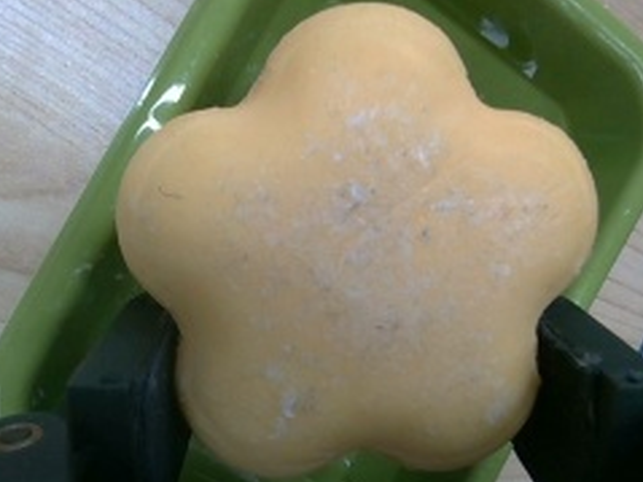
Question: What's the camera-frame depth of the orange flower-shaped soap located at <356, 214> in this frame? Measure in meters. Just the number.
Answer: 0.068

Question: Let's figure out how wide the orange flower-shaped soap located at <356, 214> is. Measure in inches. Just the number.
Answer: 2.3

